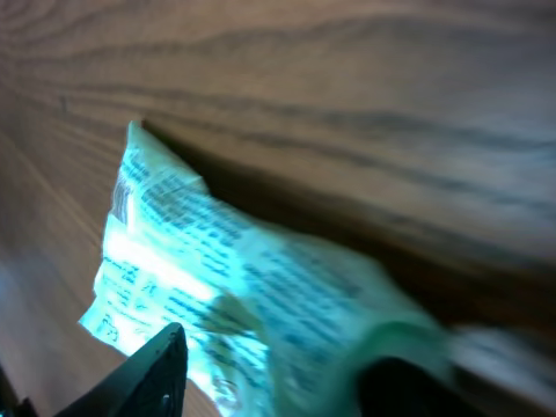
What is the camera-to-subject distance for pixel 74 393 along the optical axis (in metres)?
0.30

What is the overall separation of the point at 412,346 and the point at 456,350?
0.02 m

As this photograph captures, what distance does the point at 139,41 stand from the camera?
0.14 meters

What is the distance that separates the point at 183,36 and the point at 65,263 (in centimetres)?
18.6

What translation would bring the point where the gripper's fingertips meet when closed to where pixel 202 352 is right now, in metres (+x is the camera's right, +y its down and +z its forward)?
(-0.019, 0.005, 0.006)

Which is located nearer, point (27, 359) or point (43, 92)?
point (43, 92)

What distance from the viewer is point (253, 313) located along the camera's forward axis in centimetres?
8.7

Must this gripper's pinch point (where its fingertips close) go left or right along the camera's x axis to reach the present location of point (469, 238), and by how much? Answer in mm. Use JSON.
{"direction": "right", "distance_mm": 41}

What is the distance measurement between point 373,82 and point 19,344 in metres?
0.48

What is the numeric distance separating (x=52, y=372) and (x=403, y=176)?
0.37 metres

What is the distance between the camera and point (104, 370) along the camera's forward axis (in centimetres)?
23.7

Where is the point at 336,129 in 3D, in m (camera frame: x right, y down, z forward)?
(0.014, -0.019, 0.091)

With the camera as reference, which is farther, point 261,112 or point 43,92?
point 43,92

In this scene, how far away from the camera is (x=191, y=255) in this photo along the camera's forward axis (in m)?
0.10

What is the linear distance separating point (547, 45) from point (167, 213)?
3.65 inches

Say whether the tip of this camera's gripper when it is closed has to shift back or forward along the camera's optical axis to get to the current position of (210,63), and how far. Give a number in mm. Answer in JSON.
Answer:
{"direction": "forward", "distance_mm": 19}

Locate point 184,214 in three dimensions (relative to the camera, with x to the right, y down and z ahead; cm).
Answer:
(-2.6, 0.2, 10.3)

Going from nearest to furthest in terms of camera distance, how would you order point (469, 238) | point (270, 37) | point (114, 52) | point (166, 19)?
point (469, 238) → point (270, 37) → point (166, 19) → point (114, 52)

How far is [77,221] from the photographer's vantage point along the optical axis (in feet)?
0.70

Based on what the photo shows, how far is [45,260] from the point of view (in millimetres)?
267

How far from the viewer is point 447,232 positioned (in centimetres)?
7.9

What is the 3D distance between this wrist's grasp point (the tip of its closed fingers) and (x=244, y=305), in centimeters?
1.4

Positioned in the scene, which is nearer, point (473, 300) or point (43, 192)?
point (473, 300)

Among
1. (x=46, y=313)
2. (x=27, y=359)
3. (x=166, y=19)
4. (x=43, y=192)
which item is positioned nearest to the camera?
(x=166, y=19)

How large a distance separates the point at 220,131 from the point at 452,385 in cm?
9.2

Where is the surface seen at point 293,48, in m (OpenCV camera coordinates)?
(0.004, -0.040, 0.094)

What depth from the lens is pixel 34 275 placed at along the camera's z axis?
0.30 m
